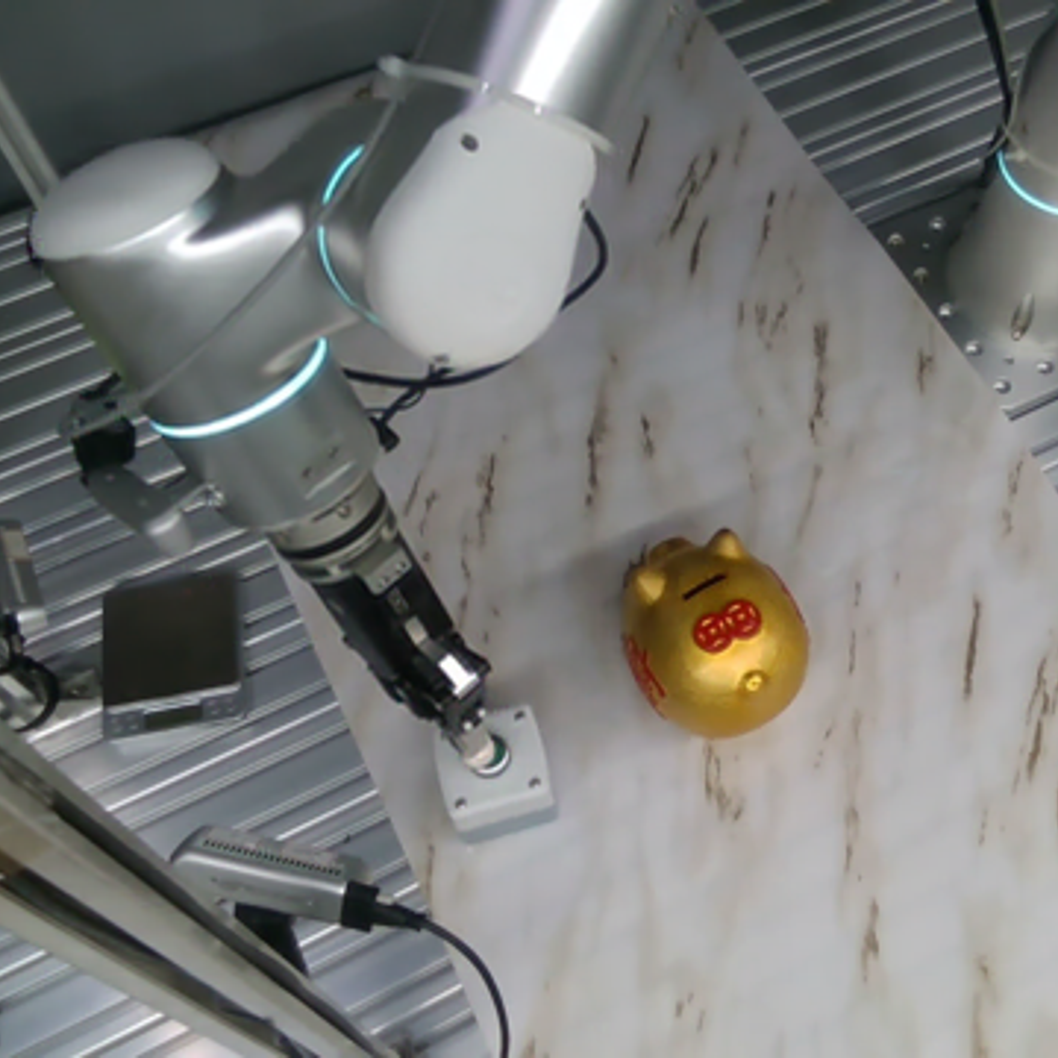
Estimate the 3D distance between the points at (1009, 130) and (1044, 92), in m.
0.07
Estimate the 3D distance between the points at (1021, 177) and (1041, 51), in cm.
10.7
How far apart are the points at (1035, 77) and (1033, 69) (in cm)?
0.9
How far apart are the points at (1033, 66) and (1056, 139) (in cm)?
5.7
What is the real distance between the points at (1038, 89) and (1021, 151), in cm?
6.1
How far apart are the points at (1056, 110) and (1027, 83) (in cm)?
3.8
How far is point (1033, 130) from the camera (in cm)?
103.4
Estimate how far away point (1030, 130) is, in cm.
103.7
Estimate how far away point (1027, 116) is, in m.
1.03
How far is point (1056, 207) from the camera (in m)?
1.07
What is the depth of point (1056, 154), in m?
1.03
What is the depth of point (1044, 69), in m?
0.99
